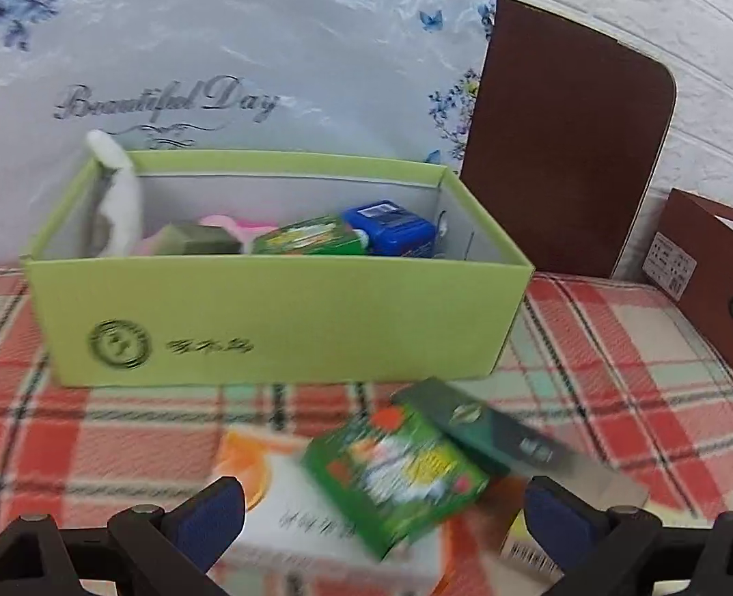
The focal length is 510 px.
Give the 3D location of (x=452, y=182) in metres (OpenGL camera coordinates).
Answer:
(0.067, 0.092, -0.390)

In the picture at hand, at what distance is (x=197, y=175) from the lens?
364 millimetres

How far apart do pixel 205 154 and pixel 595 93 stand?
333mm

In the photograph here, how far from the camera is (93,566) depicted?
0.080 metres

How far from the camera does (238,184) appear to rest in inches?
14.77

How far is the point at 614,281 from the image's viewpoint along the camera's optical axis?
49.8 centimetres

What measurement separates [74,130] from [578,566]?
40.7 centimetres

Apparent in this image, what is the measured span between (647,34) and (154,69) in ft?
1.430

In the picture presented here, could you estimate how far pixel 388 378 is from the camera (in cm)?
31.1

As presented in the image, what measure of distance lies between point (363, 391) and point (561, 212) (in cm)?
28.3

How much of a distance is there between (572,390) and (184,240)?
280 millimetres

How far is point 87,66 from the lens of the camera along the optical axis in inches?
12.07

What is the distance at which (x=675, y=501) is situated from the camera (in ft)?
0.876

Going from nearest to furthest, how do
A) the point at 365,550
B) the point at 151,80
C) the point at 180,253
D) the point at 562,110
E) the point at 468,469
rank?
the point at 365,550 < the point at 468,469 < the point at 180,253 < the point at 151,80 < the point at 562,110

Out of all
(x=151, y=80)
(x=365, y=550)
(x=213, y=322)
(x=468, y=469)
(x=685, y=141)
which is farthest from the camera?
(x=685, y=141)

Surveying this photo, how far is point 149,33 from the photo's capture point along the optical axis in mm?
307

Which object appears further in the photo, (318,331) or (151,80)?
(151,80)

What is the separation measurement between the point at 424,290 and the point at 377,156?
0.547 feet

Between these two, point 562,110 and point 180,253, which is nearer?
point 180,253

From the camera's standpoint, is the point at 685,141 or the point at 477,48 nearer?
the point at 477,48

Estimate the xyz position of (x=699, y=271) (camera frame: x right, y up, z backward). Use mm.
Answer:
(341, 37, -443)

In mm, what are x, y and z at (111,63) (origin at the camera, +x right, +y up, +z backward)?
(-186, 177, -311)

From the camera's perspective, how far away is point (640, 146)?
0.433 m
